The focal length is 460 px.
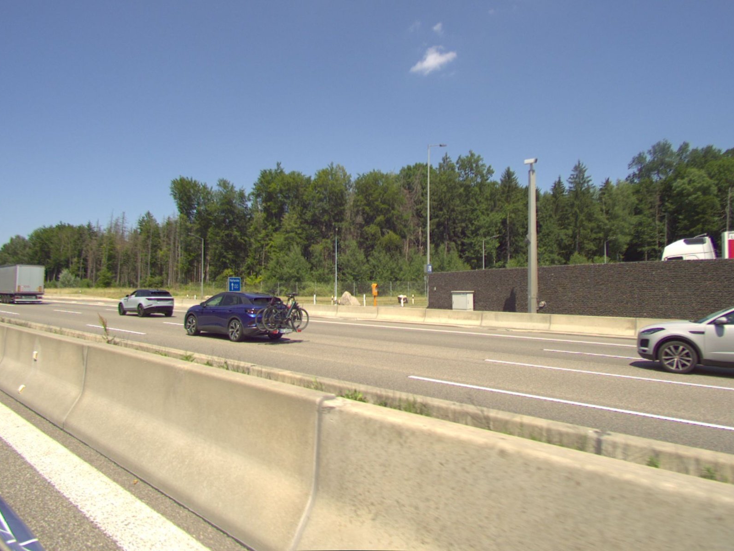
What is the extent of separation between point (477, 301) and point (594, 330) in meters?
9.32

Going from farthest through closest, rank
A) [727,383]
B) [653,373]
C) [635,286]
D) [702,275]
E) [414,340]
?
[635,286] > [702,275] > [414,340] > [653,373] > [727,383]

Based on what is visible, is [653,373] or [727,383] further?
[653,373]

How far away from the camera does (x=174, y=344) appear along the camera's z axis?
14357mm

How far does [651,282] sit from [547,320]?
5563 mm

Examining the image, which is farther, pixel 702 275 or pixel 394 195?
pixel 394 195

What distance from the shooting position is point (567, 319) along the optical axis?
70.4ft

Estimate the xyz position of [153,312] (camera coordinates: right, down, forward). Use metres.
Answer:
(-12.24, 2.07, 25.97)

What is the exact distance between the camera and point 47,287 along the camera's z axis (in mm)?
45484

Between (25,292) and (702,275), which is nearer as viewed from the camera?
(702,275)

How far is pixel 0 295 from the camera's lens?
50.0 meters

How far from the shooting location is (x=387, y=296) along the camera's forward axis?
6985cm

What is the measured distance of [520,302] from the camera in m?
27.1

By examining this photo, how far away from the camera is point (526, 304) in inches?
1053

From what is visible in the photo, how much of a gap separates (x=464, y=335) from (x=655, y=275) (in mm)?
10325

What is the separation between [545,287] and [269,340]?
17.9 meters

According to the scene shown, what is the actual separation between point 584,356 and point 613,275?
12.3 meters

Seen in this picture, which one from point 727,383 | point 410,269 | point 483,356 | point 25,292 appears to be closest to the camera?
point 727,383

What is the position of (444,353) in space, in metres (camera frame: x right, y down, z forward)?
(2.28, 2.20, 13.45)

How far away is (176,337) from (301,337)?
6.56m

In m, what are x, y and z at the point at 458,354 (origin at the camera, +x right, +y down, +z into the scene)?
(2.65, 2.21, 13.32)

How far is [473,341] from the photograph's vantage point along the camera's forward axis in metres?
17.3

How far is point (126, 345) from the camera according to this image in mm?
13697
